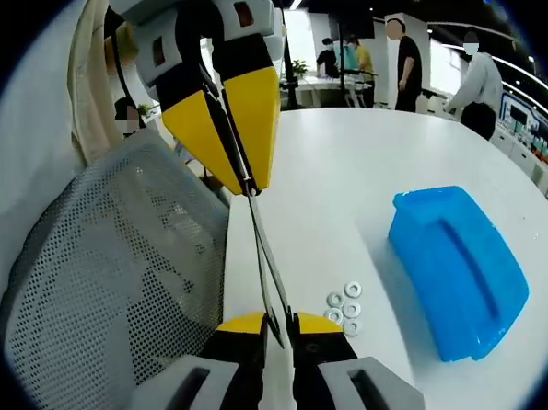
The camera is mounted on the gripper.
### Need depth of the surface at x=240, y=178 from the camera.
Roughly 7.3 cm

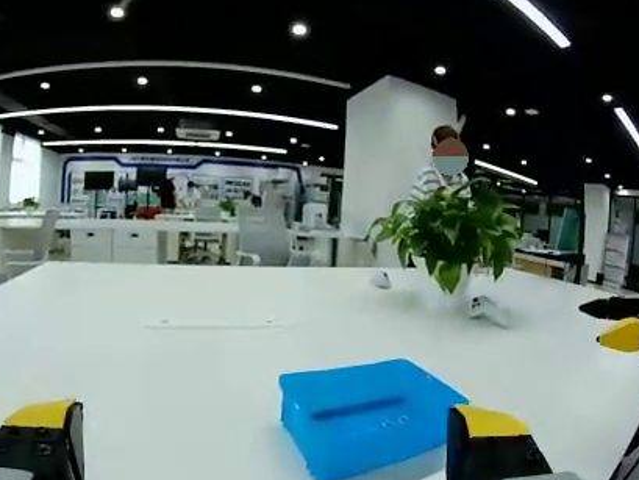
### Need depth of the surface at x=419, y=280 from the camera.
Roughly 116.5 cm

